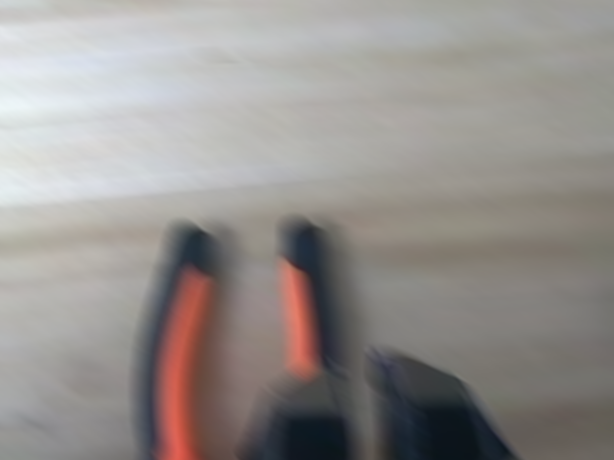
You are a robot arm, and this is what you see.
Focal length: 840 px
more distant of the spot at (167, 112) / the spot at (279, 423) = spot at (167, 112)
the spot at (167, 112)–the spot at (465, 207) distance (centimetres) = 11.1
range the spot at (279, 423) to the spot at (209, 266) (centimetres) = 18.8
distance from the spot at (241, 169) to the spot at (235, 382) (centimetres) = 7.9
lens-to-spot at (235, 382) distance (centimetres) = 24.2
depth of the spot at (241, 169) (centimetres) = 28.6
